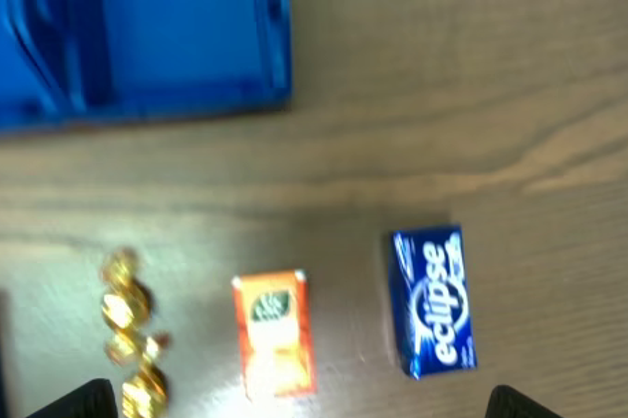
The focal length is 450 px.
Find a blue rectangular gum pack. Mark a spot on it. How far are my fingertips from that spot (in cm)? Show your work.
Where the fingertips would meet: at (291, 412), depth ≈ 9.6 cm
Blue rectangular gum pack: at (435, 302), depth ≈ 23.3 cm
Ahead = object depth − fingertip depth = 23.3 − 9.6 = 13.7 cm
Right of the fingertips ≈ 7.6 cm
Down from the fingertips ≈ -0.7 cm
Straight-line distance = √(ahead² + right² + down²) = √(13.7² + 7.6² + (-0.7)²) = 15.7 cm
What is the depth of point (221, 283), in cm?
24.5
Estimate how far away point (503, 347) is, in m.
0.262
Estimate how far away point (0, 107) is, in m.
0.228
